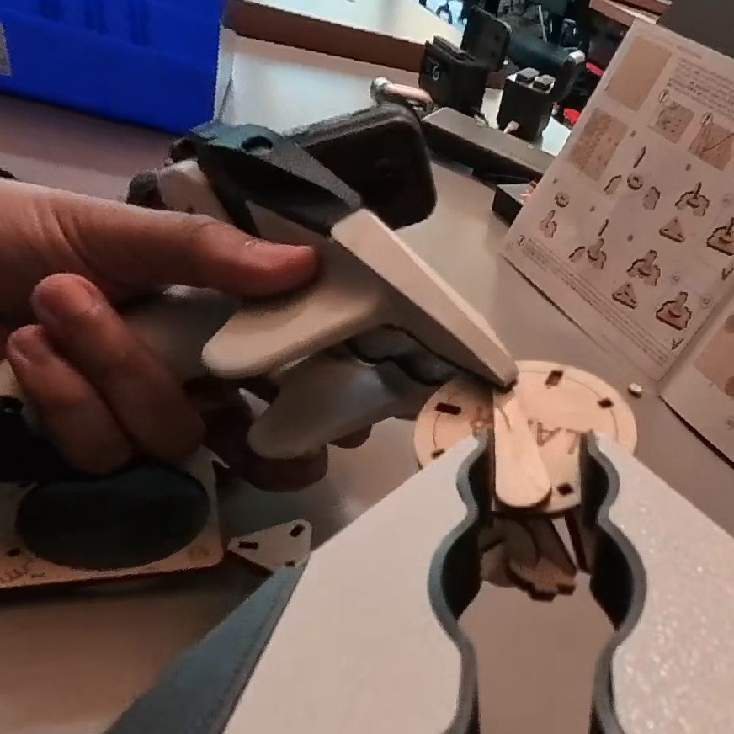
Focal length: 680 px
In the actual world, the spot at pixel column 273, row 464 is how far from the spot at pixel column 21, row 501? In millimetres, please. That's roughly 81mm.
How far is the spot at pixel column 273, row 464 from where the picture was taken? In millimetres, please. Depth: 233mm.
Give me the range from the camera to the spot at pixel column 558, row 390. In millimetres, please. Roughly 161mm from the viewpoint.
